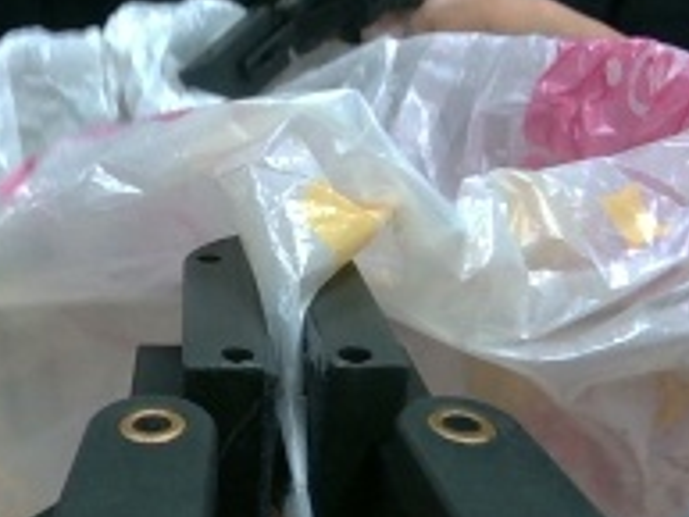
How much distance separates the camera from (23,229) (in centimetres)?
12.3

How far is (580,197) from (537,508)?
9.0 centimetres

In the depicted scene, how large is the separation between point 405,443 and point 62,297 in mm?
74

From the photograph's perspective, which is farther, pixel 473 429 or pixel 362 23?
pixel 362 23

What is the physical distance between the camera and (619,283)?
13.0cm

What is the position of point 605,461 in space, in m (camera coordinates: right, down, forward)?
(0.043, 0.035, 0.143)

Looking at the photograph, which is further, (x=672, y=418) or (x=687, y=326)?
(x=672, y=418)

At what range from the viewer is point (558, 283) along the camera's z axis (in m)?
0.128

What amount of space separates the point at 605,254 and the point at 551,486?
7.4cm

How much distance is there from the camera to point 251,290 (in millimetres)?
95

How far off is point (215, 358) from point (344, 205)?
38 mm

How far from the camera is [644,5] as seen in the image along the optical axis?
1.273 metres

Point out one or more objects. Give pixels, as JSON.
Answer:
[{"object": "film", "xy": [298, 333]}]

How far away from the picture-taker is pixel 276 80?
0.276 m

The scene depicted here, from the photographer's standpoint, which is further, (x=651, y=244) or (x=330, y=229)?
(x=651, y=244)

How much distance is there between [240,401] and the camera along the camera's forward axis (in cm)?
7.9

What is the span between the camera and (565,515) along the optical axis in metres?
0.064

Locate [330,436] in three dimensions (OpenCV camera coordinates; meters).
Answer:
(-0.002, 0.018, 0.081)
